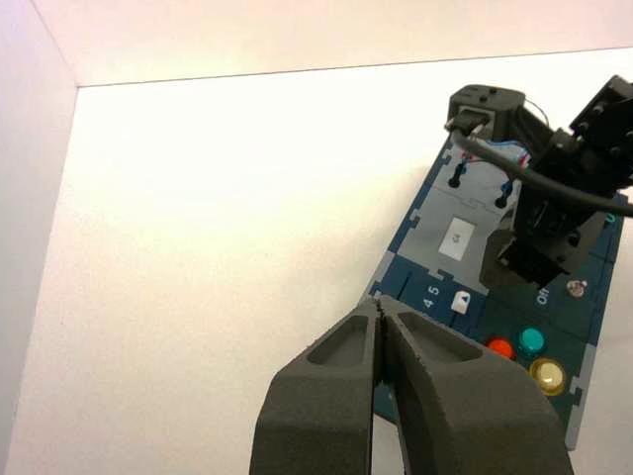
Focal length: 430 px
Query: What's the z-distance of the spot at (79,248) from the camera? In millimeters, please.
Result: 552 mm
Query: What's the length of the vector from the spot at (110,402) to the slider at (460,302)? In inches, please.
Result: 14.6 in
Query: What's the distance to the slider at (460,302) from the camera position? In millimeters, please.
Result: 399 mm
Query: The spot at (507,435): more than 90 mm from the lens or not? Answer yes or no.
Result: No
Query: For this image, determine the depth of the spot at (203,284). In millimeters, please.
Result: 523 mm
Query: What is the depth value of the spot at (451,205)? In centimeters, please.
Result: 46.5 cm
